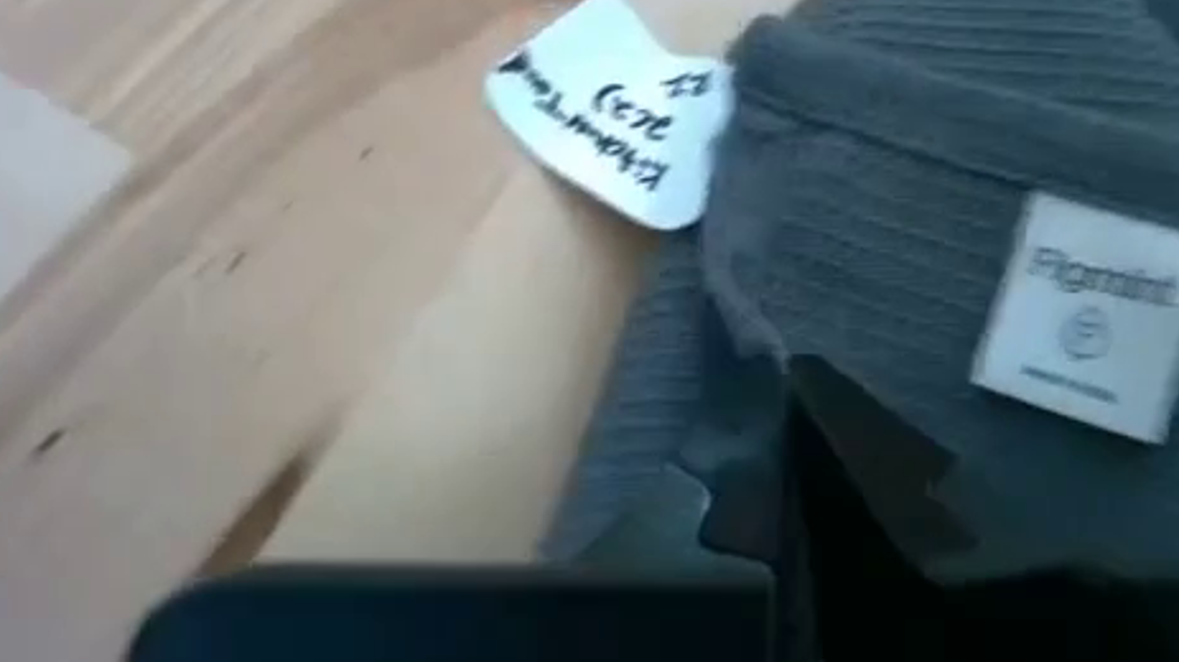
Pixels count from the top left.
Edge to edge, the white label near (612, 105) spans 3.8 cm.
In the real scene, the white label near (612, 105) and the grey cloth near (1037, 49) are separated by 8.4 cm, point to point.
